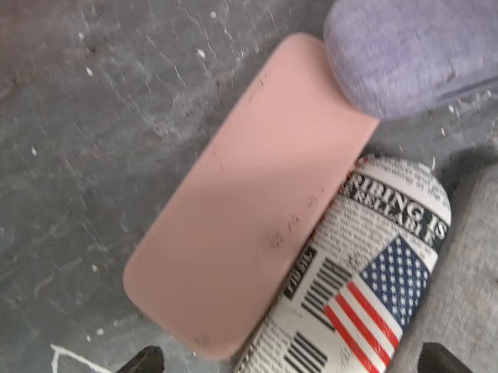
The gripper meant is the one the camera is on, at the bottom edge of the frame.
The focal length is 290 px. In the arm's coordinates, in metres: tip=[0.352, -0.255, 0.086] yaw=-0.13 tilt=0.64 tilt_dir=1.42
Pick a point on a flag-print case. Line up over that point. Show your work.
Flag-print case: pixel (317, 357)
Going straight down, the gripper lands at: (290, 335)
Offset right in the picture ≈ 0.011 m
Offset up in the picture ≈ -0.009 m
Picture right, in the arm's axes = (cos(yaw), sin(yaw)) = (cos(-0.13), sin(-0.13)) = (0.992, -0.130)
Picture up, in the arm's axes = (-sin(yaw), cos(yaw)) = (0.130, 0.992)
Move = offset right × picture right + offset up × picture up = 0.011 × (0.992, -0.130) + (-0.009) × (0.130, 0.992) = (0.010, -0.010) m
New position = tip + move = (0.352, -0.255) + (0.010, -0.010) = (0.362, -0.265) m
Distance to move = √(0.010² + (-0.010)²) = 0.014 m
Lined up before the move (within 0.02 m)? 0.014 < 0.02, so yes
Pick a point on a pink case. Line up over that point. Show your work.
Pink case: pixel (212, 260)
Going straight down, the gripper lands at: (290, 335)
Offset right in the picture ≈ -0.040 m
Offset up in the picture ≈ 0.033 m
Picture right, in the arm's axes = (cos(yaw), sin(yaw)) = (cos(-0.13), sin(-0.13)) = (0.992, -0.130)
Picture up, in the arm's axes = (-sin(yaw), cos(yaw)) = (0.130, 0.992)
Move = offset right × picture right + offset up × picture up = -0.040 × (0.992, -0.130) + 0.033 × (0.130, 0.992) = (-0.035, 0.038) m
New position = tip + move = (0.352, -0.255) + (-0.035, 0.038) = (0.317, -0.217) m
Distance to move = √((-0.035)² + 0.038²) = 0.052 m
Lined up before the move (within 0.02 m)? 0.052 ≥ 0.02, so no
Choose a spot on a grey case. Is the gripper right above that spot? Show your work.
Grey case: pixel (433, 31)
Going straight down, the gripper lands at: (290, 335)
Offset right in the picture ≈ 0.066 m
Offset up in the picture ≈ 0.131 m
Picture right, in the arm's axes = (cos(yaw), sin(yaw)) = (cos(-0.13), sin(-0.13)) = (0.992, -0.130)
Picture up, in the arm's axes = (-sin(yaw), cos(yaw)) = (0.130, 0.992)
Move = offset right × picture right + offset up × picture up = 0.066 × (0.992, -0.130) + 0.131 × (0.130, 0.992) = (0.083, 0.121) m
New position = tip + move = (0.352, -0.255) + (0.083, 0.121) = (0.435, -0.134) m
Distance to move = √(0.083² + 0.121²) = 0.147 m
Lined up (within 0.02 m)? 0.147 ≥ 0.02, so no
